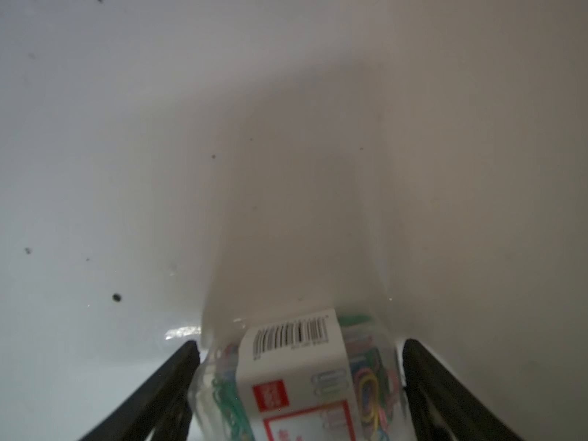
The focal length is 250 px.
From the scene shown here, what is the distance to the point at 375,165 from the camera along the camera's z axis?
0.295 feet

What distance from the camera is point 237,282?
0.100 m

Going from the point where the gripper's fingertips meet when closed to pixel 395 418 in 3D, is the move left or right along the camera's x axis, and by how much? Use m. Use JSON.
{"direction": "right", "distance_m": 0.031}

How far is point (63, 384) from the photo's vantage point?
10.6 centimetres

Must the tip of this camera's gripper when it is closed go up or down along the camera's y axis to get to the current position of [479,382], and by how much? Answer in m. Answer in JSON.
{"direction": "down", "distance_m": 0.020}

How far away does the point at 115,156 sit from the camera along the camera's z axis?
0.087 m

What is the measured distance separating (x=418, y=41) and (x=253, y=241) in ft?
0.289

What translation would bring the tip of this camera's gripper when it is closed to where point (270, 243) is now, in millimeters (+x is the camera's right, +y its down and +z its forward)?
(-11, -41, 1)

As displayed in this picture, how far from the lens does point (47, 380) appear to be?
0.346 feet

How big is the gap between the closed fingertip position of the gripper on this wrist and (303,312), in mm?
16

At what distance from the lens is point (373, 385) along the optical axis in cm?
7.8

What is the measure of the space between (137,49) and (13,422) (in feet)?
0.498

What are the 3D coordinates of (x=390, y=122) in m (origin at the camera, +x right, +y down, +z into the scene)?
(0.035, -0.033, 0.088)

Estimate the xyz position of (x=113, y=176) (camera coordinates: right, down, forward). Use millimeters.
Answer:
(-64, -15, 88)

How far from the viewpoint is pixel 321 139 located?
0.087m

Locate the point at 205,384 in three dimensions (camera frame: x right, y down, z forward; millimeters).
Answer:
(-28, 49, 79)

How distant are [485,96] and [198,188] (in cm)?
10.8

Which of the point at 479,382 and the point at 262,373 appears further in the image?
the point at 479,382

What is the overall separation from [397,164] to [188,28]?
0.273 feet

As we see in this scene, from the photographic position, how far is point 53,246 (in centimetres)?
9.4

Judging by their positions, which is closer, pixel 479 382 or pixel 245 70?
pixel 245 70

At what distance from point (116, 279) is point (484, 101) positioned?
0.152m

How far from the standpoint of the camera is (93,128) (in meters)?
0.085

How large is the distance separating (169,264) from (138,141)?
0.142 ft
